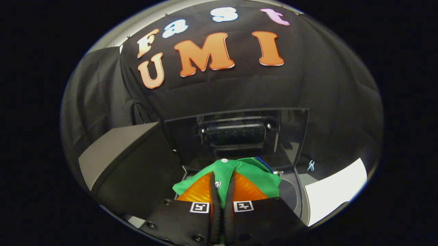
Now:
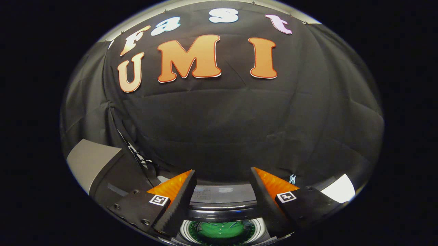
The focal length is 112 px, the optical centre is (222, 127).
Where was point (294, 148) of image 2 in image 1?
[310, 131]
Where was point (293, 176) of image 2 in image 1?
[311, 162]
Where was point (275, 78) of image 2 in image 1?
[283, 64]
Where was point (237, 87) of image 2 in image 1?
[250, 75]
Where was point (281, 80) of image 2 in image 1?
[289, 66]
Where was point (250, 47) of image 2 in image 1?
[255, 40]
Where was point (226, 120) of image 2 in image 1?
[244, 104]
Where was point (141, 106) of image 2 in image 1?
[167, 99]
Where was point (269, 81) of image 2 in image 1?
[278, 68]
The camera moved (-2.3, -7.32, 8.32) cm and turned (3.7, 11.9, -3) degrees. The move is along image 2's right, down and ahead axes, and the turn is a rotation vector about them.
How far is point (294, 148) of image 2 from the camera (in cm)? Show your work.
Same point in image 1: (310, 131)
Lens distortion: too large to triangulate
Estimated depth: about 76.4 cm
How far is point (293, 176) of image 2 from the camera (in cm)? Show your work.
Same point in image 1: (311, 162)
Lens distortion: too large to triangulate
Estimated depth: about 93.1 cm
